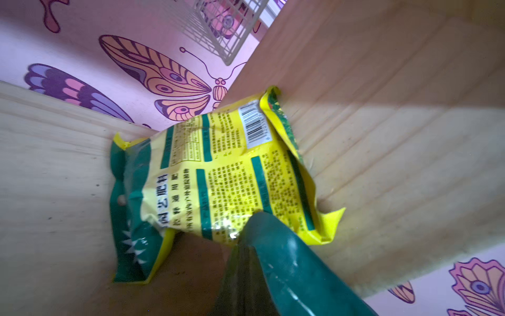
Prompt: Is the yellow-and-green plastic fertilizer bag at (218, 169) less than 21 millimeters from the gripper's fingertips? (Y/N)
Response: N

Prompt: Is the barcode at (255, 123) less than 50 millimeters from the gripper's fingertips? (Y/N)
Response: N

